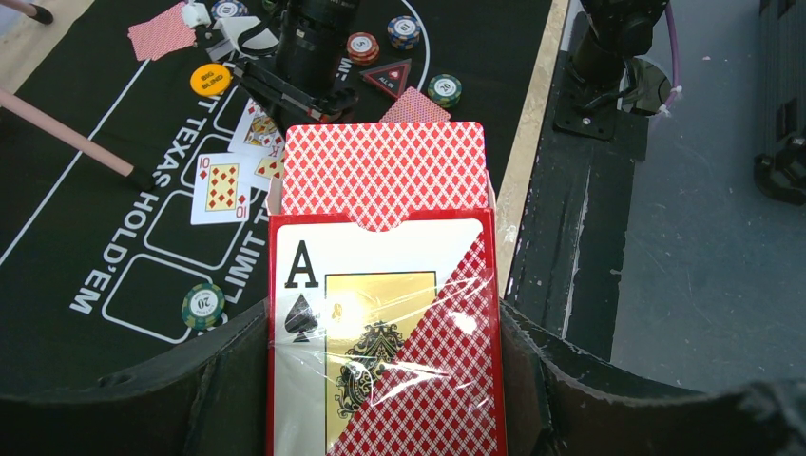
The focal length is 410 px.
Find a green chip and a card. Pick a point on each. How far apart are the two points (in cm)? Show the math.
Green chip: pixel (202, 304), depth ≈ 39.7 cm
Card: pixel (220, 206), depth ≈ 44.7 cm
Offset in the image plane ≈ 9.9 cm
Depth offset = 44.7 - 39.7 = 5.0 cm
Total distance = √(offset in the image plane² + depth offset²) = √(9.9² + 5.0²) = 11.1 cm
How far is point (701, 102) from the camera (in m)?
0.510
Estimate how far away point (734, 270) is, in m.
0.431
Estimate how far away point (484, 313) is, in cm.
11.0
